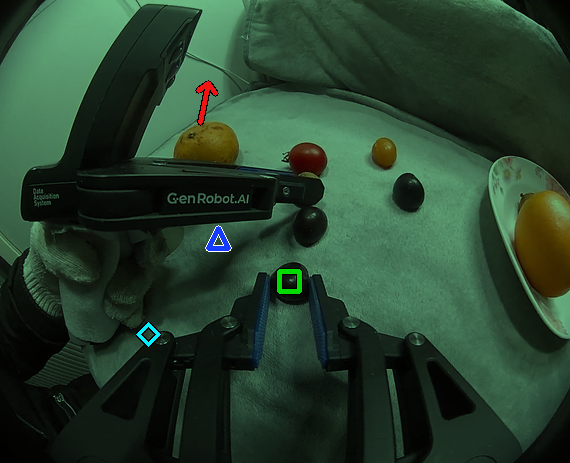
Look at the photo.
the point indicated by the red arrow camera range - 32.3 cm
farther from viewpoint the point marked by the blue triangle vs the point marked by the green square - the point marked by the blue triangle
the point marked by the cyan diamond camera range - 12.2 cm
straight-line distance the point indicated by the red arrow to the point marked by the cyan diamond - 39.7 cm
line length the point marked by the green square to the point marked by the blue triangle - 7.6 cm
